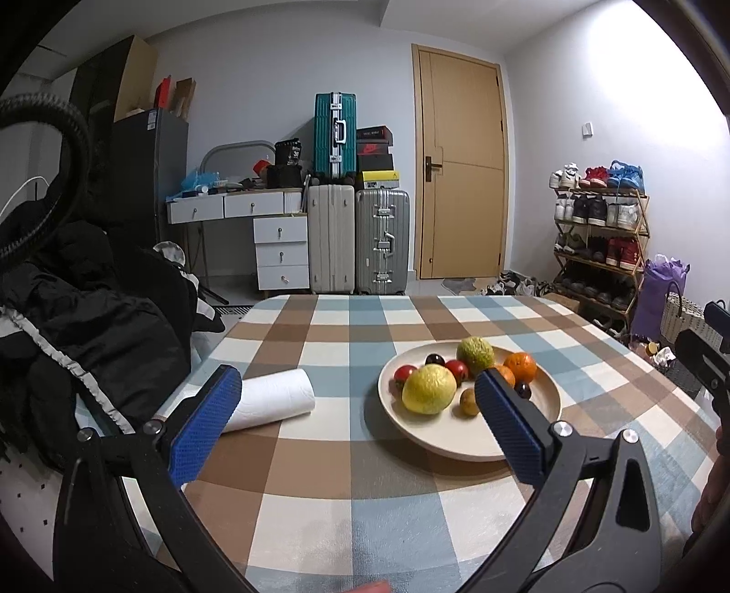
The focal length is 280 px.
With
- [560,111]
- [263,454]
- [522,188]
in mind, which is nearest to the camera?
[263,454]

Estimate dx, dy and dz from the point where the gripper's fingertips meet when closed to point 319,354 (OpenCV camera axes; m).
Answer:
(-0.053, 0.059, 0.247)

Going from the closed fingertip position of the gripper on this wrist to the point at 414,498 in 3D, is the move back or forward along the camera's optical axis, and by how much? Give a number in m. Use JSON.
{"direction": "forward", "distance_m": 0.031}

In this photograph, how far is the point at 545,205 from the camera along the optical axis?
6.156ft

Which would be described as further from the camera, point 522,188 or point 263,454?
point 522,188

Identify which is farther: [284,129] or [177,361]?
[284,129]

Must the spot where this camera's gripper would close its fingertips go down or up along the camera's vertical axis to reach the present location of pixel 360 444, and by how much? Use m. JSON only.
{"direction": "down", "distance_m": 0.106}

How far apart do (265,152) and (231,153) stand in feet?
0.956

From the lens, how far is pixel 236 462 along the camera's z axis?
188mm

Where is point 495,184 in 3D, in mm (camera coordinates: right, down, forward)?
(1268, -936, 2250)

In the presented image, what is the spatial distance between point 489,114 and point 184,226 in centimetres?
283.5

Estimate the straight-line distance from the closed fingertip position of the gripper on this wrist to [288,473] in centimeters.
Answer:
14.1

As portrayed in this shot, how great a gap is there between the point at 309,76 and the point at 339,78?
0.250m

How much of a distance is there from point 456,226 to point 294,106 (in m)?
1.710

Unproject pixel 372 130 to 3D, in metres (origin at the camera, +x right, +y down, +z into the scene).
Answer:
(0.104, -1.091, 1.759)

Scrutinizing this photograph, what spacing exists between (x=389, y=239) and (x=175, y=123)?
73.37 inches

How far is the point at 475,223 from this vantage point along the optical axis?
7.673 ft

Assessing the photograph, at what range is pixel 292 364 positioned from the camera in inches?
13.77

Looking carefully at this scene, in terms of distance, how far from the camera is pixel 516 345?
382mm

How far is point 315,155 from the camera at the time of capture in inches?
64.52

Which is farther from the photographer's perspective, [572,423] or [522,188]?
[522,188]

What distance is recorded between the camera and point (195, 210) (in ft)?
5.093

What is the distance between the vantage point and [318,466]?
0.194m

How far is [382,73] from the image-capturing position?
1865 millimetres

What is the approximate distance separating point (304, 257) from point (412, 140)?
4.362ft

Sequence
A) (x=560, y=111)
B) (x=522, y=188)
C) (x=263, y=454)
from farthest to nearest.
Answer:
1. (x=522, y=188)
2. (x=560, y=111)
3. (x=263, y=454)

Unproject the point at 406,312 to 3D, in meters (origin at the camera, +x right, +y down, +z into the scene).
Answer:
(0.092, 0.050, 0.526)
